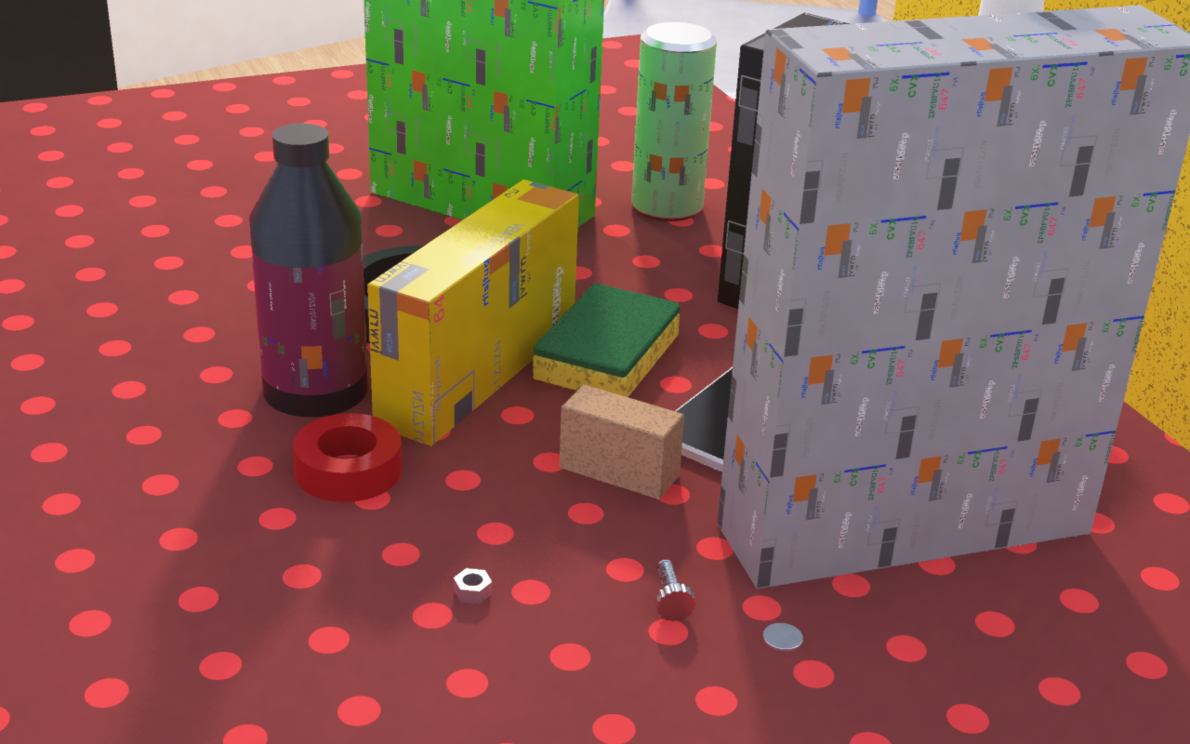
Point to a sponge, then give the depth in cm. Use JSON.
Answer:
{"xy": [606, 340], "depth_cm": 95.8}

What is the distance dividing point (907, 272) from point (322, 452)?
32.8cm

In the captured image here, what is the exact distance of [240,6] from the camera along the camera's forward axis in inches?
135.99

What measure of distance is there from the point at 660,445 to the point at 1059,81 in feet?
0.912

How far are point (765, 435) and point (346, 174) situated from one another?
0.550 metres

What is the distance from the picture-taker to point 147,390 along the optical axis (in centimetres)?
93.5

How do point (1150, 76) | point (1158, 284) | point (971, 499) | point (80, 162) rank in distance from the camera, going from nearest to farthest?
1. point (1150, 76)
2. point (971, 499)
3. point (80, 162)
4. point (1158, 284)

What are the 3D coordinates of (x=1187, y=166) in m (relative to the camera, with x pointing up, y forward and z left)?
(0.165, 1.277, -0.475)

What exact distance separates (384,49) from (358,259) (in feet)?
0.907

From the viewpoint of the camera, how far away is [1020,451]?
0.803 metres

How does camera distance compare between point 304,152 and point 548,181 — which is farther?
point 548,181

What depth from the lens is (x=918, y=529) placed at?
0.810m

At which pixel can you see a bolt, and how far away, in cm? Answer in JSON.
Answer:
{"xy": [673, 595], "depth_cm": 76.7}

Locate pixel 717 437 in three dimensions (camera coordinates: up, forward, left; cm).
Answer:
(-3.7, 90.1, -6.9)

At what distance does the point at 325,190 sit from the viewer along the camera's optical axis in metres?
0.864

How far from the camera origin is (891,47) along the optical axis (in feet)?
2.259

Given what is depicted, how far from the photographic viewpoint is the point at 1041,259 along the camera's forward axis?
0.743 meters

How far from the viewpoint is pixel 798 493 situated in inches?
30.44

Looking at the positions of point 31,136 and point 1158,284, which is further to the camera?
point 1158,284
